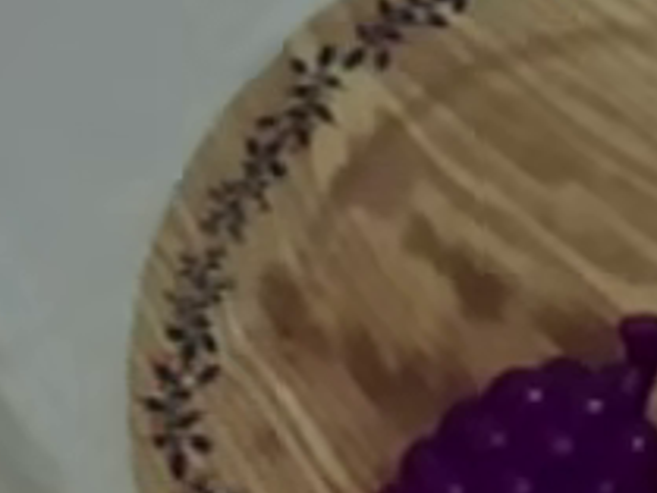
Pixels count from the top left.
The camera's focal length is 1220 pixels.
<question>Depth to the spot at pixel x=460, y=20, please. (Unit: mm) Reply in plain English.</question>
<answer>Relative to the camera, the spot at pixel x=460, y=20 sits at a depth of 459 mm.</answer>
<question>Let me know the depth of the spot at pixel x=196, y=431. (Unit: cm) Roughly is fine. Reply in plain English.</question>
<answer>The range from the camera to the spot at pixel x=196, y=431 is 41 cm.</answer>
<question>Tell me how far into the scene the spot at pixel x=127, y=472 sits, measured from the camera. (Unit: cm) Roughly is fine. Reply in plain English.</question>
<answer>The distance between the lens and the spot at pixel x=127, y=472 is 42 cm.</answer>
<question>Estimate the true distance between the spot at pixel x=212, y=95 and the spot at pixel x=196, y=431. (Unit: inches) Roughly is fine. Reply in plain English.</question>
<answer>Taking depth into account, the spot at pixel x=212, y=95 and the spot at pixel x=196, y=431 are 5 in apart.</answer>
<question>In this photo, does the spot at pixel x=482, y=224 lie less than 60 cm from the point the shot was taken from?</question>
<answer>Yes.</answer>
